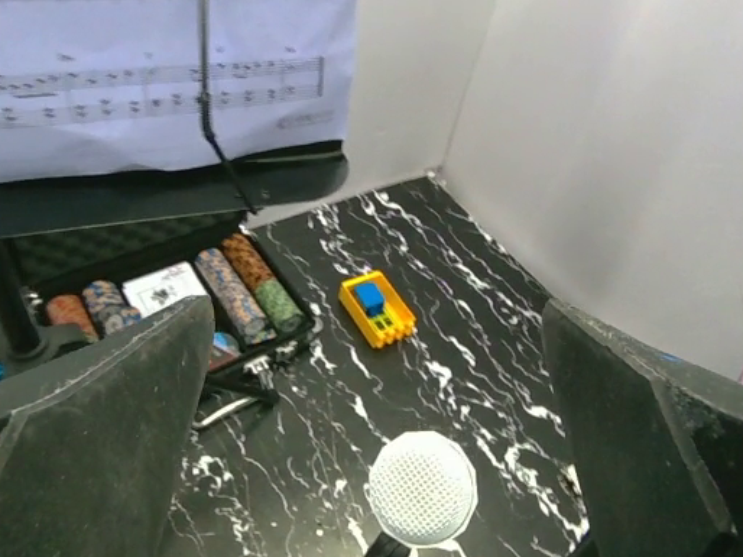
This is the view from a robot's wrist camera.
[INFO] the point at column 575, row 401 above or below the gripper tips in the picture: below
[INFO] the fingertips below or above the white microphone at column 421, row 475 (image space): above
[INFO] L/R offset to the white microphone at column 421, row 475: right: 0.018 m
